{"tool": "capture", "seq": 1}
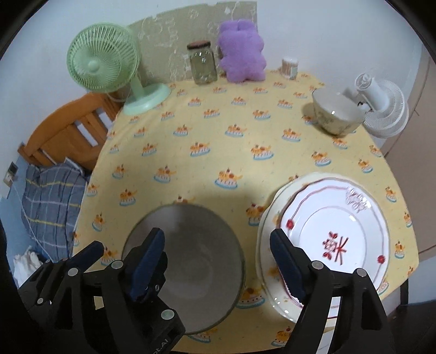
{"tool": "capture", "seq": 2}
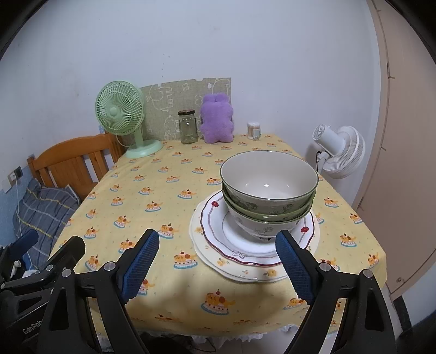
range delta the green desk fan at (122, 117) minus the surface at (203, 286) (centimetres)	27.9
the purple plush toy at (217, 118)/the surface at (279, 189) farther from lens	purple plush toy at (217, 118)
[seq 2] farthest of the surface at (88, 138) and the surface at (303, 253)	surface at (88, 138)
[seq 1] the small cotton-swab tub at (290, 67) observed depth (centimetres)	39.8
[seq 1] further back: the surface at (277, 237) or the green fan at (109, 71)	green fan at (109, 71)
